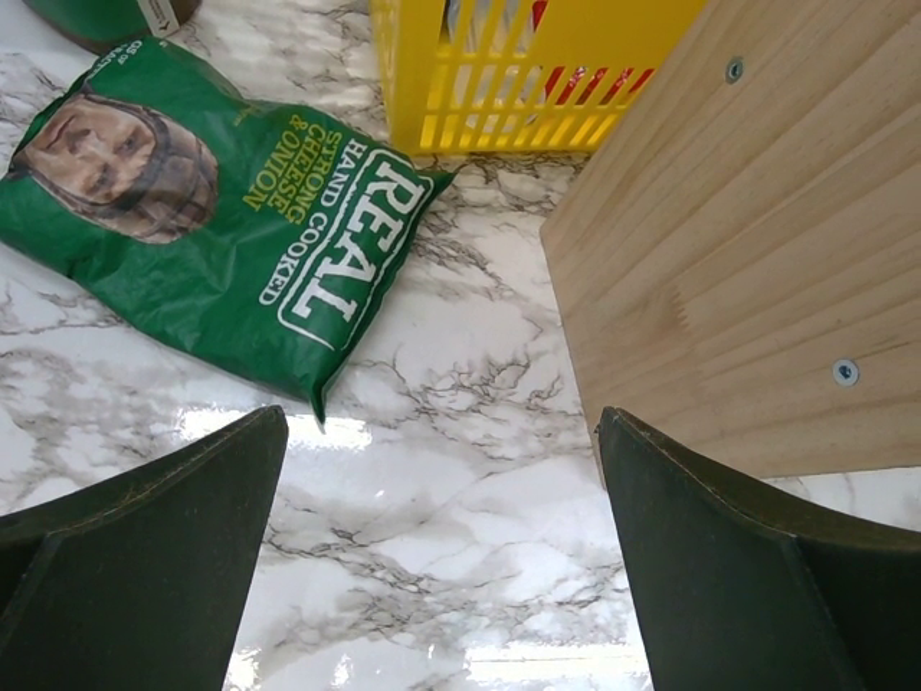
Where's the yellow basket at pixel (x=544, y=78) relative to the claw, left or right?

Right

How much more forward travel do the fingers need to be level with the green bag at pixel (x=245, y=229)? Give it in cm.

19.8 centimetres

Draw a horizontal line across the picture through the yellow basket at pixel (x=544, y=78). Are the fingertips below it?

Yes

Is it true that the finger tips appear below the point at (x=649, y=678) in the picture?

No

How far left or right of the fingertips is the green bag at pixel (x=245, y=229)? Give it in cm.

Left: 12.8 centimetres

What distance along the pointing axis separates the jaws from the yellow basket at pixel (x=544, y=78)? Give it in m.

0.266 metres

